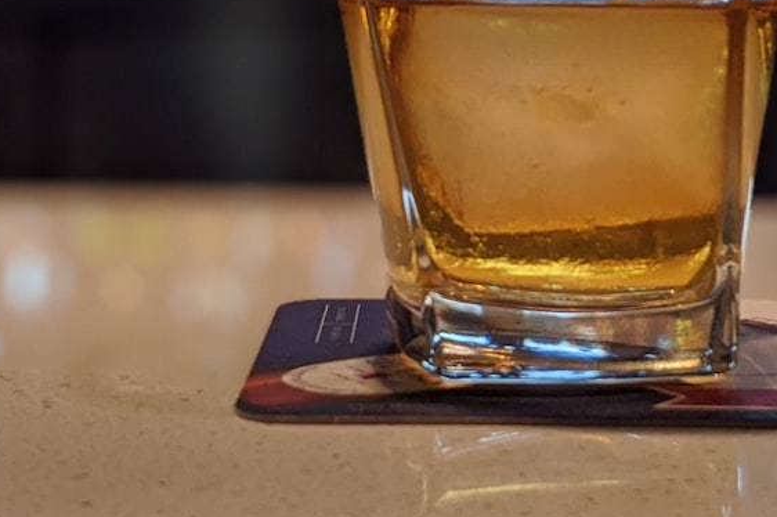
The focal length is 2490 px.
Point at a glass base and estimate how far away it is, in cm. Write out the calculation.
Location: (570, 339)
Edges: (396, 339), (736, 339)
Apparent size = 736 − 396 = 340 px
Actual size ≈ 5.8 cm
Depth = focal length × actual size ÷ apparent size = 2490 × 5.8 ÷ 340 = 42.5 cm
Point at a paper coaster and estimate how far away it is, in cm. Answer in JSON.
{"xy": [390, 387], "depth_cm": 41.9}
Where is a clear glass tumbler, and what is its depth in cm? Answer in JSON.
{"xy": [564, 90], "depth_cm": 42.2}
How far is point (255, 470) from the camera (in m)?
0.380
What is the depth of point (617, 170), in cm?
42.3
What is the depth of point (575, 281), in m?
0.422
